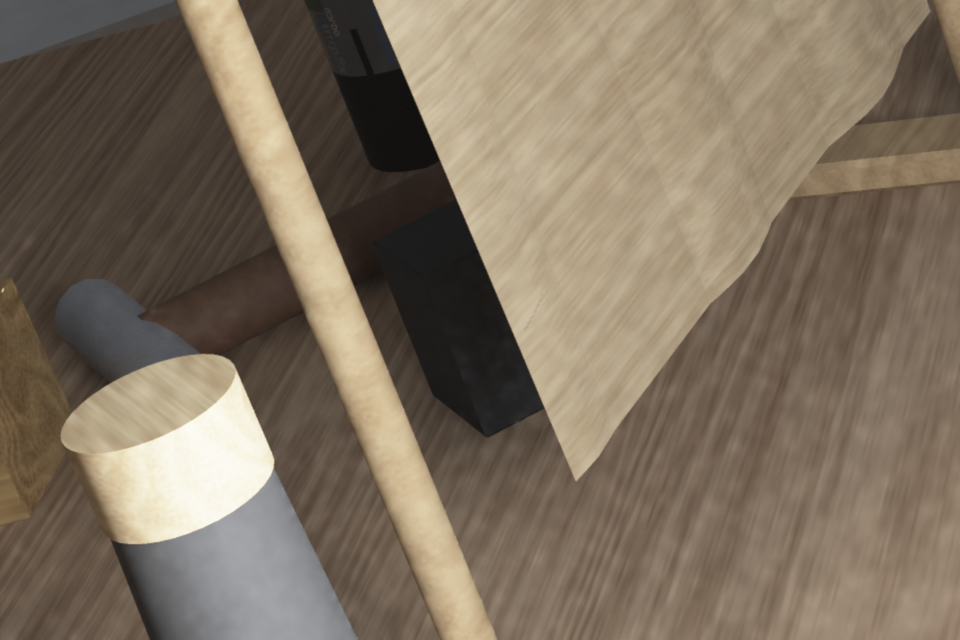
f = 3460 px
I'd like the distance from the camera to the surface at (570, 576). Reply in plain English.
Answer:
37.5 inches, roughly.
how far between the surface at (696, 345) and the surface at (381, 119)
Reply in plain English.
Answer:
About 9.7 inches.
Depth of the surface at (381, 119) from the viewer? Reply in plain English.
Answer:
Roughly 49.8 inches from the viewpoint.
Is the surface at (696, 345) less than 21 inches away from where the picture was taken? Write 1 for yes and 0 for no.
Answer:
0
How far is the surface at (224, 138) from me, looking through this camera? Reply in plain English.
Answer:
Somewhere near 54.1 inches.
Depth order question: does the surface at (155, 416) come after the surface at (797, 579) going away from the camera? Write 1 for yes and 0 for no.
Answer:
0
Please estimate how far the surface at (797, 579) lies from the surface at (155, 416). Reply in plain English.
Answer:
roughly 15.3 inches
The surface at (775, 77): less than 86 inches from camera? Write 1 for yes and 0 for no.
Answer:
1
